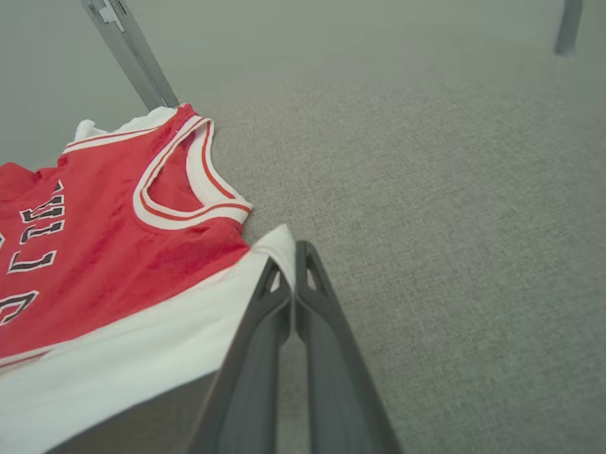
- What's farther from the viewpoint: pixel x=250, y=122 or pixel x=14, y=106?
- It's pixel x=14, y=106.
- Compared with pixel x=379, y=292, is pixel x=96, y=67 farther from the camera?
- yep
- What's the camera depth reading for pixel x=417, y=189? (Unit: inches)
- Roughly 7.6 inches from the viewpoint.
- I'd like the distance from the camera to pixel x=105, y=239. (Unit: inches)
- Roughly 7.9 inches.
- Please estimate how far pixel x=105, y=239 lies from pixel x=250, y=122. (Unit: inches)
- Approximately 6.5 inches.
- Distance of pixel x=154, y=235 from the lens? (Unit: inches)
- Somewhere near 7.6 inches.
